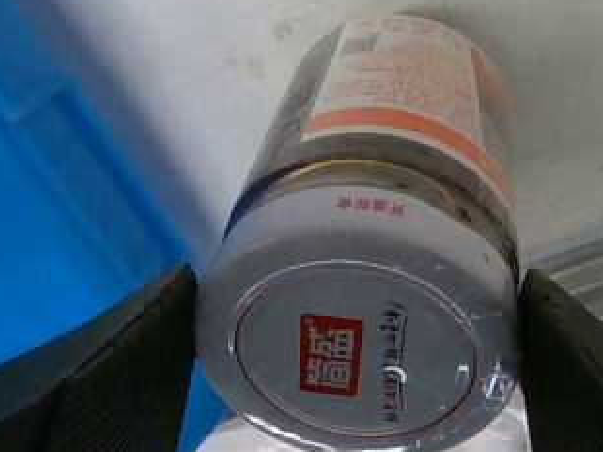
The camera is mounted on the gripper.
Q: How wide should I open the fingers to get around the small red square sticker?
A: about 11 mm
